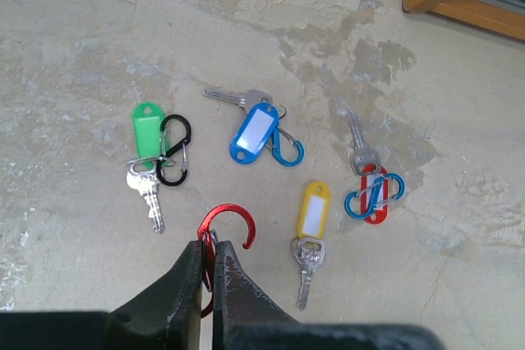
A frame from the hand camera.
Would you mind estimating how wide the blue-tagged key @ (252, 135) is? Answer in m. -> Around 0.021 m
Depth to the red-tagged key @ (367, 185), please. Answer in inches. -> Around 11.4 in
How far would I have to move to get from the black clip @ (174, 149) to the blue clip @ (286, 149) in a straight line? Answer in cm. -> Around 8.6 cm
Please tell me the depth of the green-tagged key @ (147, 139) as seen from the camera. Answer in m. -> Around 0.253 m
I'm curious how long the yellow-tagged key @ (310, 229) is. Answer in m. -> Around 0.044 m
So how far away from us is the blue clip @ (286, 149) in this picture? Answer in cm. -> Around 27.9 cm
